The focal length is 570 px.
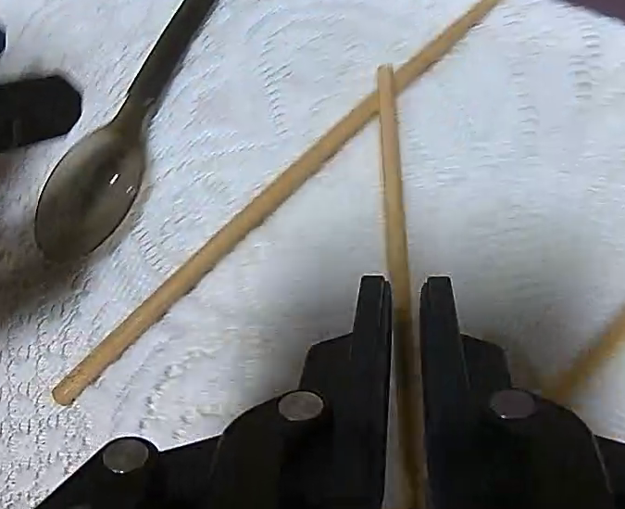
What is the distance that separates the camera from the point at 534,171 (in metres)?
0.154

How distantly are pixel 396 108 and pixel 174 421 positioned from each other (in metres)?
0.112

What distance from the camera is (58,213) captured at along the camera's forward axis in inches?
6.45

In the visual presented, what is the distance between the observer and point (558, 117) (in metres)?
0.159

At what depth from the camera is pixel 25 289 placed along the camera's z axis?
0.168 m

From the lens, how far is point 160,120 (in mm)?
185

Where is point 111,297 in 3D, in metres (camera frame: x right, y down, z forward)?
(-0.060, 0.014, 0.162)

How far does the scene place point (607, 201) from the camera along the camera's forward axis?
0.146 meters

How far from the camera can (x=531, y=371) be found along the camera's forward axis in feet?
0.438

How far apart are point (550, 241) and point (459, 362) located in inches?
2.76

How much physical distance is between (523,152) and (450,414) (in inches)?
4.01

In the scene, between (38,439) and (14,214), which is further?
(14,214)

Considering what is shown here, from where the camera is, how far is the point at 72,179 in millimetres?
165

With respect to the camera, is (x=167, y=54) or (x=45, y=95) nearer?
(x=45, y=95)

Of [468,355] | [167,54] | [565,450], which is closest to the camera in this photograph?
[565,450]

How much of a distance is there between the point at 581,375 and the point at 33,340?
6.07 inches

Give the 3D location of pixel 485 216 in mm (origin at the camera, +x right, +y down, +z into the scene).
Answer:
(47, -10, 152)

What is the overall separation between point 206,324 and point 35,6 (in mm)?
180

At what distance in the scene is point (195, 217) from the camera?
16.7 centimetres

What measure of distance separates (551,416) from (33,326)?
5.83 inches

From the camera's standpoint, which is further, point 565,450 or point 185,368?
point 185,368

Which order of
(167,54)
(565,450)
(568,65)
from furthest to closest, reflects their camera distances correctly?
1. (167,54)
2. (568,65)
3. (565,450)

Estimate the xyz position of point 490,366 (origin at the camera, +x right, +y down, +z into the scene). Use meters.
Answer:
(0.030, 0.020, 0.095)
